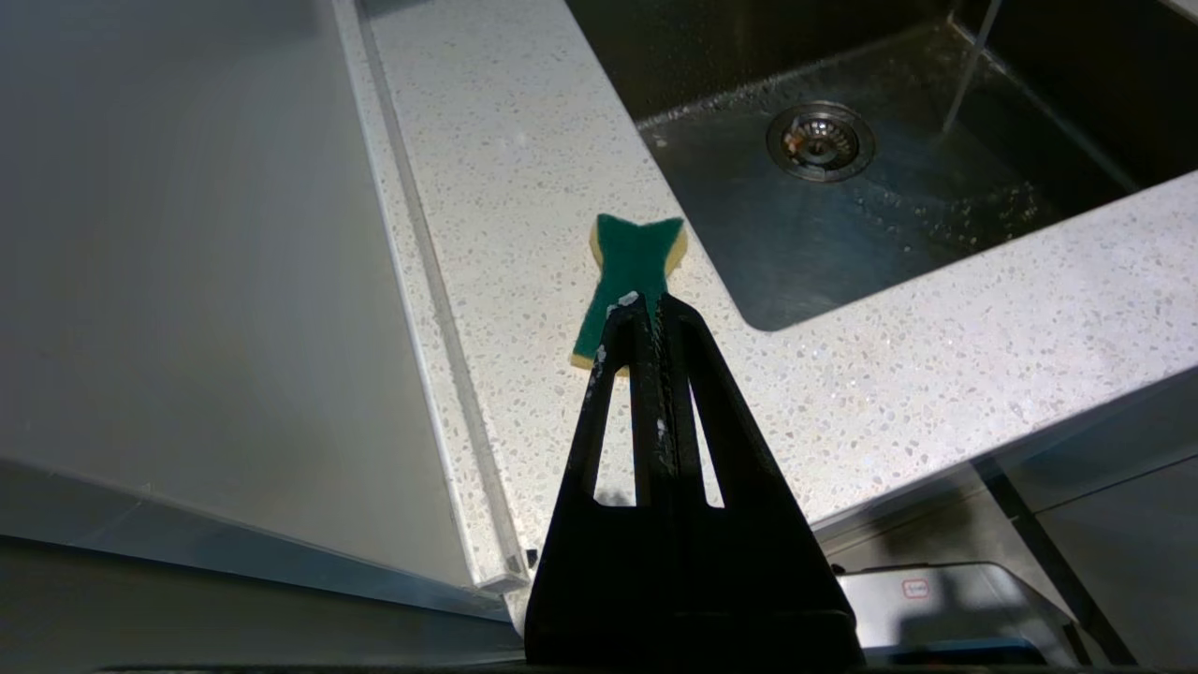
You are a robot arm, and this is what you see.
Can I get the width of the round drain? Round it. About 12 cm.
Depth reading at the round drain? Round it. About 69 cm.
